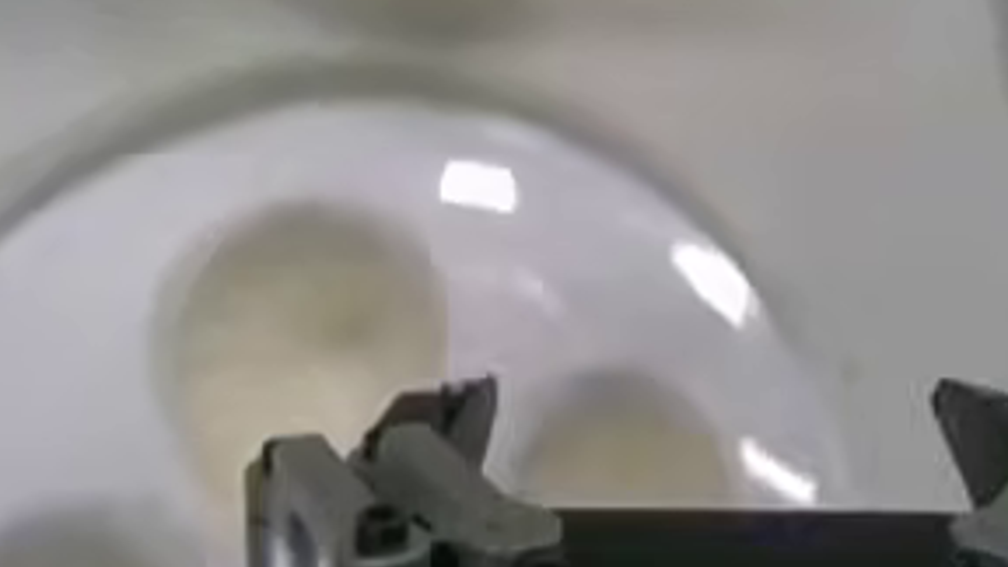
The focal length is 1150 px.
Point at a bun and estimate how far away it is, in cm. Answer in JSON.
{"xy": [628, 446], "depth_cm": 37.7}
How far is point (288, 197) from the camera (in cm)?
34.3
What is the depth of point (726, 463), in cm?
38.9
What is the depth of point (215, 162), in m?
0.334
